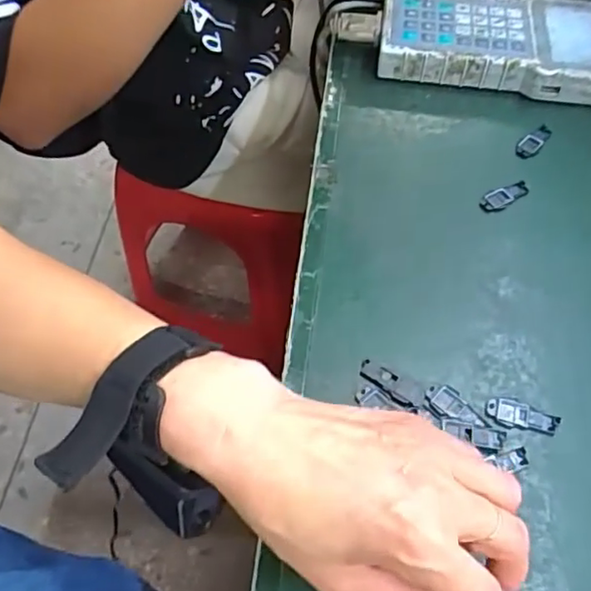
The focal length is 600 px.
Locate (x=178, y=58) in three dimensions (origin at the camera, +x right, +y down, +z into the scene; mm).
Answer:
(-126, -256, 649)

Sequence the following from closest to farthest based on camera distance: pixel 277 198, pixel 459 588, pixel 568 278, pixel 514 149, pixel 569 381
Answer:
pixel 459 588 < pixel 569 381 < pixel 568 278 < pixel 514 149 < pixel 277 198

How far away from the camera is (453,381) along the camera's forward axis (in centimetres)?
34.4

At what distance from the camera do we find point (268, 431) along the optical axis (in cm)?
25.4

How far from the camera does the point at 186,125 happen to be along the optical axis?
0.68m

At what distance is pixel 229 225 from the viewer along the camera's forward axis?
85.4 cm

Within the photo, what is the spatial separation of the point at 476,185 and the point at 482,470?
0.23 m

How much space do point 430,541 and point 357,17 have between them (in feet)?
1.39

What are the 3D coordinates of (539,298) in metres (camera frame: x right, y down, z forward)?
(0.156, 0.002, 0.378)

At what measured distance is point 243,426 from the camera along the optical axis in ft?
0.85

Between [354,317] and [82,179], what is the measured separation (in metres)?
1.14

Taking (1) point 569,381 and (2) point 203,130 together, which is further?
(2) point 203,130

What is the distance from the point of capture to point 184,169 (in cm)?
75.4

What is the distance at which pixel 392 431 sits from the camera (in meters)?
0.26

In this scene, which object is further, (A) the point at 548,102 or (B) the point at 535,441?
(A) the point at 548,102

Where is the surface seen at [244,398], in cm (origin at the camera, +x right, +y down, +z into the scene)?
(-2.2, 4.5, 26.6)

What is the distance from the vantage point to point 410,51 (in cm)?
47.0

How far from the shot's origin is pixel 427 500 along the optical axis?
23.3cm

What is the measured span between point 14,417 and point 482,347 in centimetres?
97.8

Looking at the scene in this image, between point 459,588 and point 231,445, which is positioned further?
point 231,445

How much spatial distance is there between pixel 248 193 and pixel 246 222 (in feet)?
0.26

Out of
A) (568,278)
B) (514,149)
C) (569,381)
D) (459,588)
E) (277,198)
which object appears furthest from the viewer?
(277,198)

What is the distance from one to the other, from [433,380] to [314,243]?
4.76 inches
